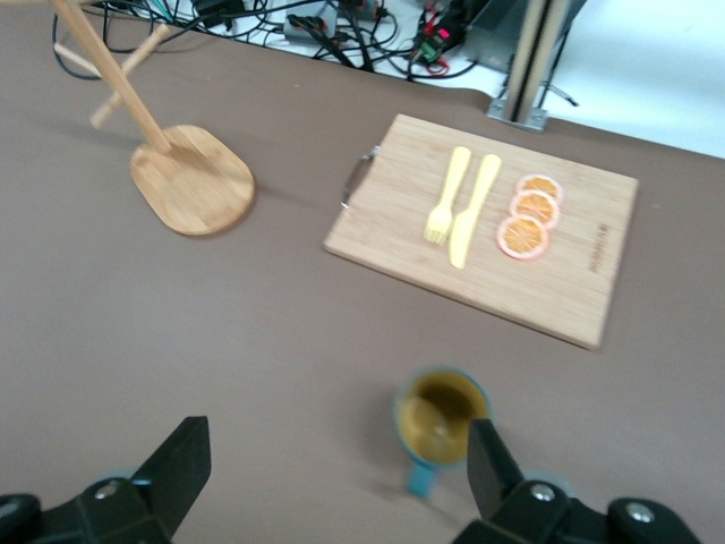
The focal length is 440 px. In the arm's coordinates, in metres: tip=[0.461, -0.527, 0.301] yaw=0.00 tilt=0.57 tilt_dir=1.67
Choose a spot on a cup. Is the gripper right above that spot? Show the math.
Cup: at (442, 414)
Where the gripper would land: (378, 481)
Offset right in the picture ≈ 0.065 m
Offset up in the picture ≈ 0.056 m
Picture right, in the arm's axes = (cos(yaw), sin(yaw)) = (cos(0.00), sin(0.00)) = (1.000, 0.000)
Picture up, in the arm's axes = (-sin(yaw), cos(yaw)) = (0.000, 1.000)
Move = offset right × picture right + offset up × picture up = 0.065 × (1.000, 0.000) + 0.056 × (0.000, 1.000) = (0.065, 0.056) m
Goal = tip + move = (0.461, -0.527) + (0.065, 0.056) = (0.526, -0.471) m
Distance to move = √(0.065² + 0.056²) = 0.086 m
Lined up (within 0.02 m)? 0.086 ≥ 0.02, so no
